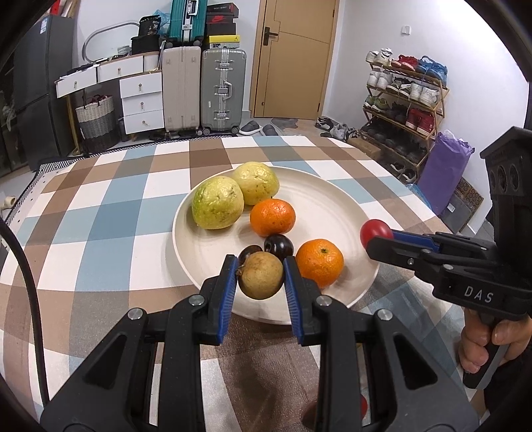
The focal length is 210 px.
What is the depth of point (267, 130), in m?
1.598
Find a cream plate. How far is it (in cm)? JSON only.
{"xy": [332, 213], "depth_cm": 23.5}
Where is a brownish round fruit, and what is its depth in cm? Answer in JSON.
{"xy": [261, 275], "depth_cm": 10.5}
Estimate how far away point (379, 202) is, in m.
0.276
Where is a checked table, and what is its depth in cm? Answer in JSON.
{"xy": [100, 213], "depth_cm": 20.0}
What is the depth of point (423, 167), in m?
1.095
